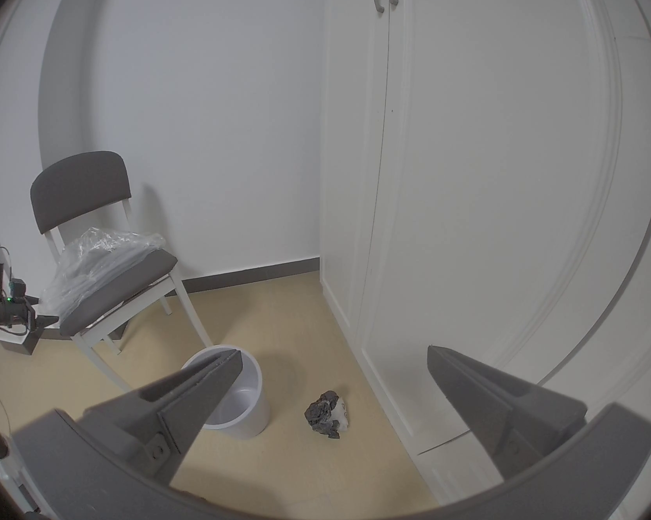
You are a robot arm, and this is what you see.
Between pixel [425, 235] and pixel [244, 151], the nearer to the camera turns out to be pixel [425, 235].
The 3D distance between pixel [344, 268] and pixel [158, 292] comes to 57.8 cm.
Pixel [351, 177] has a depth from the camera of 49.2 cm.
